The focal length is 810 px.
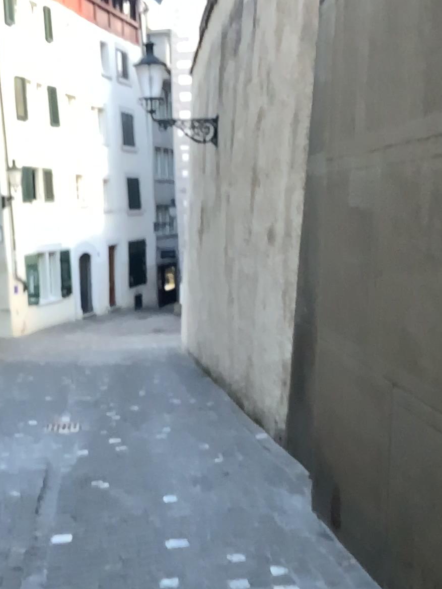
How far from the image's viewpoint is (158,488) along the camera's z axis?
479 cm

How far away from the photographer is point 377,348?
3.34m

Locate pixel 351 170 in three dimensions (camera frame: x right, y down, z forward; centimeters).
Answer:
(58, -55, 368)

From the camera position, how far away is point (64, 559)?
3.69 m

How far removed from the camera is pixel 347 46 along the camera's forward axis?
3.76 meters

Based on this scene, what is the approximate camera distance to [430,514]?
9.10 ft

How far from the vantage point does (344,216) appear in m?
3.81

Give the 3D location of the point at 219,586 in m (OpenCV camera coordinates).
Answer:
(-0.01, 1.21, 3.32)

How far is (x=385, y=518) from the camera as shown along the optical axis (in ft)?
10.6

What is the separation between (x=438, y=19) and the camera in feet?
9.01

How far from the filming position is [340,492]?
390 cm
